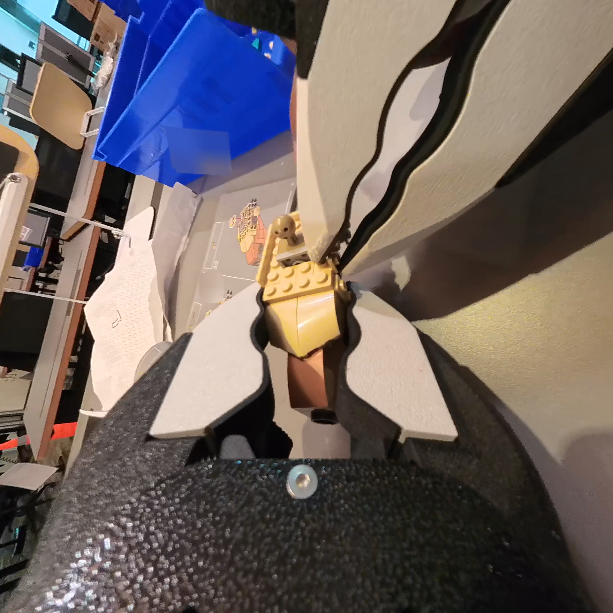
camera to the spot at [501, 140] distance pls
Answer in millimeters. ~69 millimeters
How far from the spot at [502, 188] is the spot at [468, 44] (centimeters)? ~8.6 centimeters
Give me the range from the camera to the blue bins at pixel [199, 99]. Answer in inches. ~8.6 inches
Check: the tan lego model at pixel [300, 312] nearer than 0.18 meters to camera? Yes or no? yes
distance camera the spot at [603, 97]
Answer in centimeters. ~6.3 centimeters
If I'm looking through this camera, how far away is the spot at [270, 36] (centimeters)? ~29.7 centimeters
